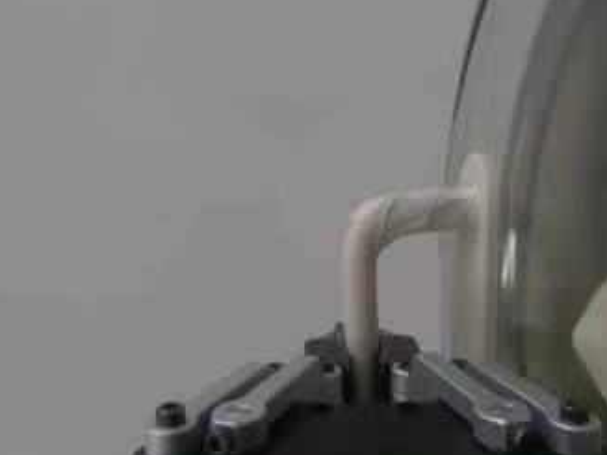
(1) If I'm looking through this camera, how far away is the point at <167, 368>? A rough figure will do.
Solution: 50 centimetres
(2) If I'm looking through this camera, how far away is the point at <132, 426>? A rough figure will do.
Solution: 50 centimetres
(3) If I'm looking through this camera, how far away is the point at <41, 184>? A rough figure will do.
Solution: 50 centimetres
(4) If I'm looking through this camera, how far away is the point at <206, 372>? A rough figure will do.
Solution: 50 centimetres
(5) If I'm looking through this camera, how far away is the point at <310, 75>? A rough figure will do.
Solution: 50 centimetres
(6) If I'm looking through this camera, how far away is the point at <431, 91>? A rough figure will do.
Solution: 50 centimetres
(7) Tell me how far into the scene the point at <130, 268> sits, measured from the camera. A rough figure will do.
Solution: 50 centimetres
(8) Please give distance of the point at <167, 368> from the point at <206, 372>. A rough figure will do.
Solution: 3 centimetres
